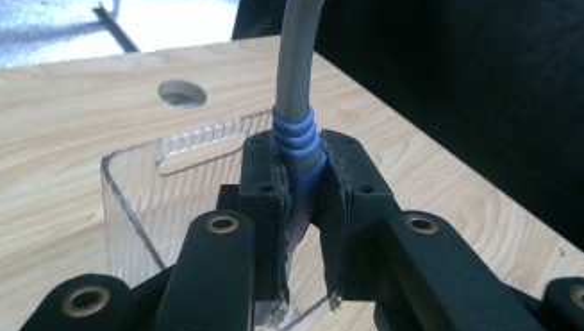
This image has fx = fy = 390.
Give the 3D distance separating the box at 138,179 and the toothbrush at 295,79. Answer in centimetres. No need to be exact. approximately 11 cm
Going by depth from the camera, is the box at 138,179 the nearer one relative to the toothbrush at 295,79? nope
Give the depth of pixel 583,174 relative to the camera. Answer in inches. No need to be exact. approximately 42 in
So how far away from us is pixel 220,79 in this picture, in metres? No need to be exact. approximately 0.44 m
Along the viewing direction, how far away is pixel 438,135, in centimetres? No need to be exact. approximately 128 cm
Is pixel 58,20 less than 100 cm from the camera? nope
